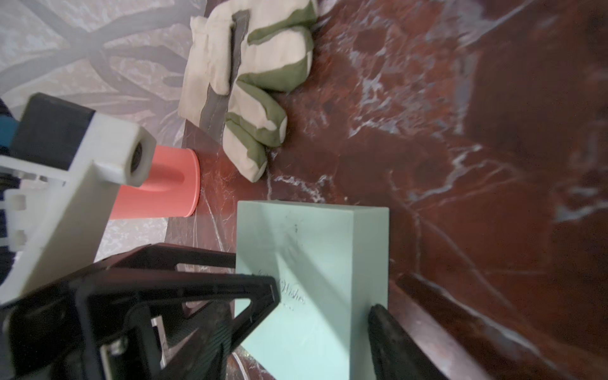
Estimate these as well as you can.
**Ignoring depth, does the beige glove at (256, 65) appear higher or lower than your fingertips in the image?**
In the image, the beige glove at (256, 65) appears higher than the fingertips.

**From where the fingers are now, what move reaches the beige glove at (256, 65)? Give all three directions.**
The fingertips need to go 1.4 inches left, 3.8 inches up and 5.6 inches forward.

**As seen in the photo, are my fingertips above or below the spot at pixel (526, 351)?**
In the photo, the fingertips are above the spot at pixel (526, 351).

